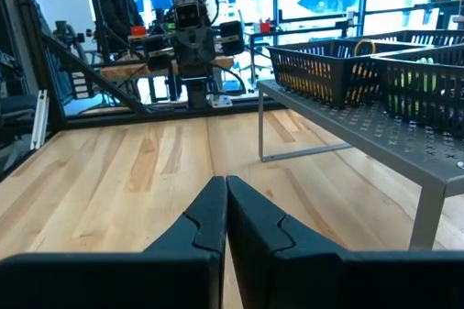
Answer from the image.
<question>In the camera on the hand, the black lattice basket at (x=438, y=80) is how much up or down from the gripper center line (centimetres)?</question>
<answer>Up by 2.1 centimeters.</answer>
<question>For alignment with the black lattice basket at (x=438, y=80), what lateral step should the arm take (centimetres)?</question>
<answer>Right by 17.1 centimeters.</answer>
